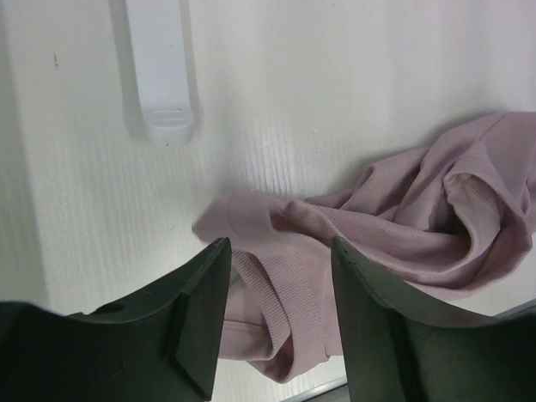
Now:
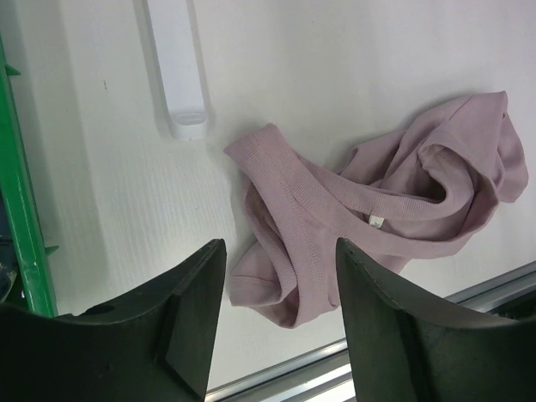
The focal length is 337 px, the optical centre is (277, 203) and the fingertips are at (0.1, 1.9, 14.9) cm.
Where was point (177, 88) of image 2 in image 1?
[154, 76]
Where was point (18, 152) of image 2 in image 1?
out of view
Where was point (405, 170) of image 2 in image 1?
[426, 201]
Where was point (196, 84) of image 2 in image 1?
[180, 72]
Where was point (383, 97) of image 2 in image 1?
[406, 107]
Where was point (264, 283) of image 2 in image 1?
[253, 328]
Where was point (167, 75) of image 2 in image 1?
[142, 57]
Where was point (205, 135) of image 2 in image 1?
[188, 139]
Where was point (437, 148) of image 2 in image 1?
[466, 176]
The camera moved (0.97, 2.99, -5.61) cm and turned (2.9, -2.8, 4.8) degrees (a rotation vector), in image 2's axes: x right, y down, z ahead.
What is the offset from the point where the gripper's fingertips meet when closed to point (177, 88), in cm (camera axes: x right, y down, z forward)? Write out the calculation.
Same point in image 1: (154, 76)
Lens distortion: small
Without the rotation = (154, 76) rotated by (-2.9, 2.8, -4.8) degrees = (165, 107)
Disparity in y = 107 - 88 = 19 px
Pixels from centre = 107 - 203 = -96 px
Depth = (focal length * move down - pixels from centre * move ahead) / disparity = (337 * 2.99 - (-96) * (-5.61)) / 19 = (1007.63 - 538.56) / 19 = 469.07 / 19 = 24.7 cm
Right of the camera = (x - centre x) * depth / focal length = (177 - 277) * 24.7 / 337 = -7.3 cm
Down from the camera = (y - centre y) * depth / focal length = (88 - 203) * 24.7 / 337 = -8.4 cm
Offset = (right, down, depth) - fingertips = (-7.3, -8.4, 24.7) - (0.1, 1.9, 14.9) = (-7.4, -10.3, 9.8) cm
Is that point where the fingertips would close? no
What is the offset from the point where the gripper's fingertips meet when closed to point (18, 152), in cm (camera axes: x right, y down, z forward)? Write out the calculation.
Same point in image 1: out of view, so can't triangulate
Depth: about 19.1 cm
Right of the camera: about -14.9 cm
Down from the camera: about -2.9 cm
Offset = (right, down, depth) - fingertips = (-14.9, -2.9, 19.1) - (0.1, 1.9, 14.9) = (-15.0, -4.8, 4.2) cm
Is that point where the fingertips would close? no
